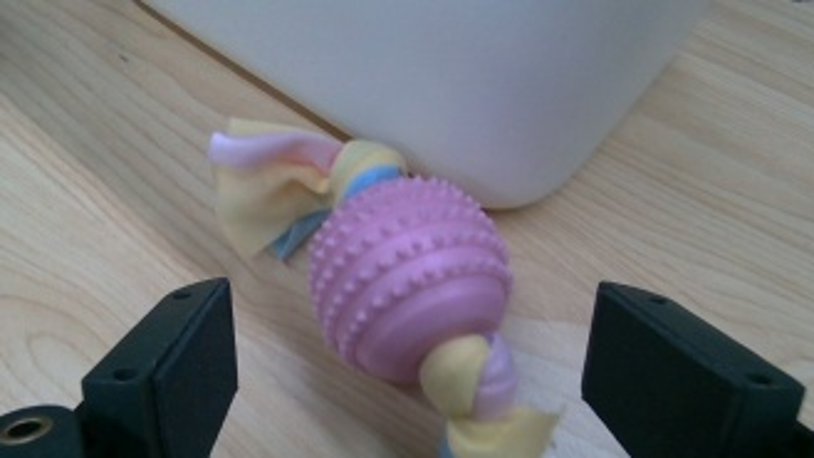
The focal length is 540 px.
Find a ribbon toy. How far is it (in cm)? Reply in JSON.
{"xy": [411, 276], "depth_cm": 12.6}
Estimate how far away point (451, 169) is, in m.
0.181
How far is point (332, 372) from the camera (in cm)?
17.1
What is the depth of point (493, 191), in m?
0.182
